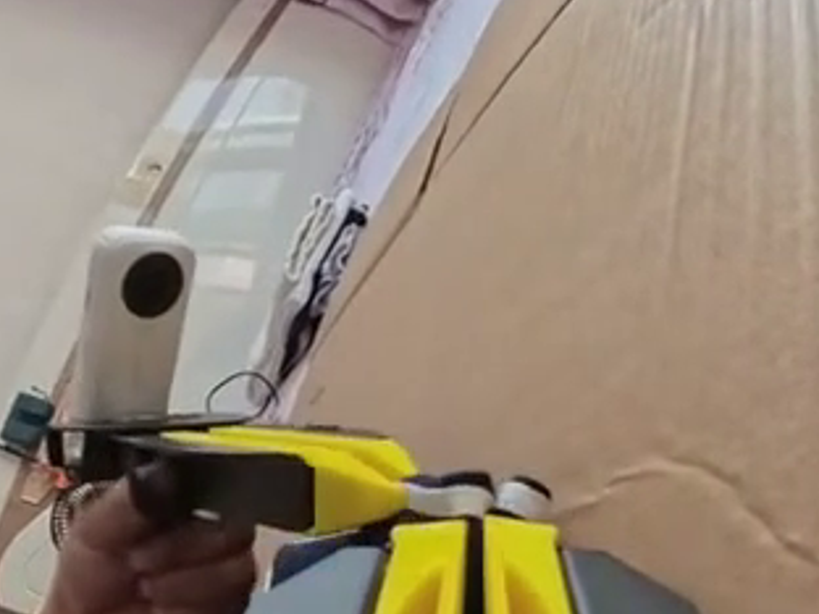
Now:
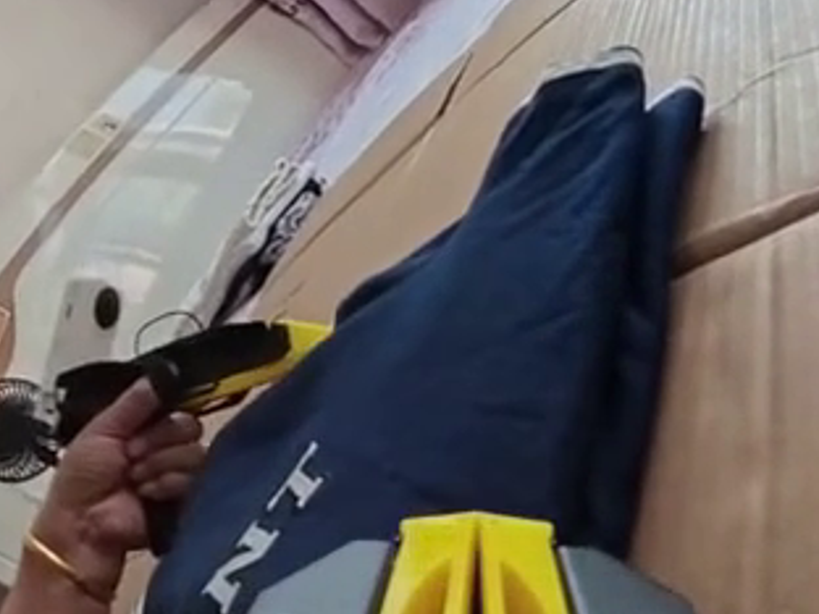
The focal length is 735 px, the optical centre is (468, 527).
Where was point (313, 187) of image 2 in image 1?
[356, 217]
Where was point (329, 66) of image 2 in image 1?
[373, 48]
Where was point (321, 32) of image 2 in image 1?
[357, 15]
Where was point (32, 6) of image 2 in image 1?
[55, 57]
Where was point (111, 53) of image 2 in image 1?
[146, 86]
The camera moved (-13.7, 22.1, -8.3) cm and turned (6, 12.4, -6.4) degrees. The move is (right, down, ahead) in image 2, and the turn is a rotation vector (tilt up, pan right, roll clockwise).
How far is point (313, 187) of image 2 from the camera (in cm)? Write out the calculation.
Same point in image 1: (356, 217)
Lens distortion: too large to triangulate
Estimated depth: about 151.3 cm
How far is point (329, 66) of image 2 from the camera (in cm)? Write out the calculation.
Same point in image 1: (373, 48)
Lens distortion: too large to triangulate
Estimated depth: about 241.3 cm
